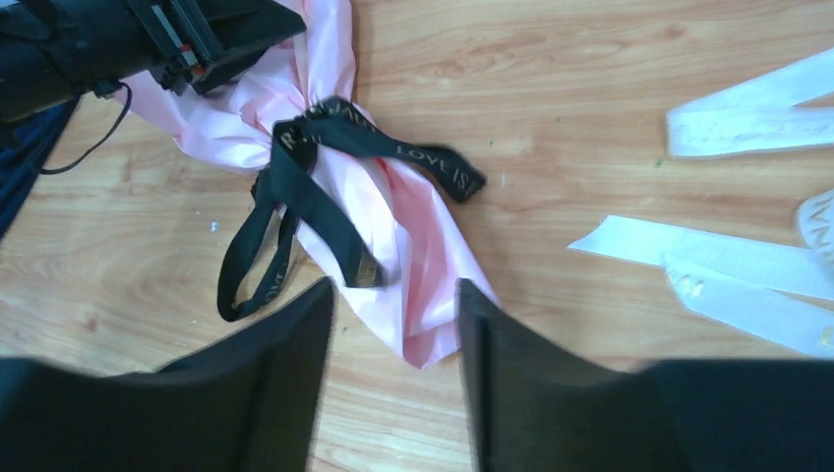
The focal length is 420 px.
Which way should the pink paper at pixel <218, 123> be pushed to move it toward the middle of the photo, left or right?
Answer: right
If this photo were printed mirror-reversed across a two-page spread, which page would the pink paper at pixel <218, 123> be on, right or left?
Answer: right
